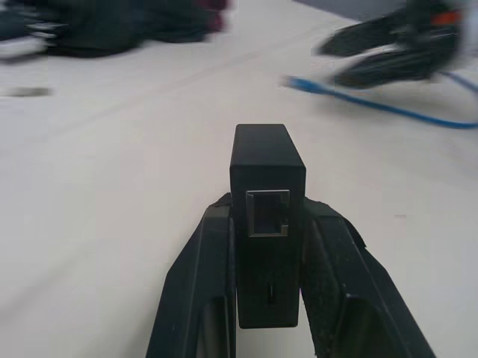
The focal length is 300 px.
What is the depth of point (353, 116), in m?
0.29
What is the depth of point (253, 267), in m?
0.08
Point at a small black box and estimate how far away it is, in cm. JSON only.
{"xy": [267, 169], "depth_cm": 7.6}
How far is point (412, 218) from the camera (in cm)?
19.1
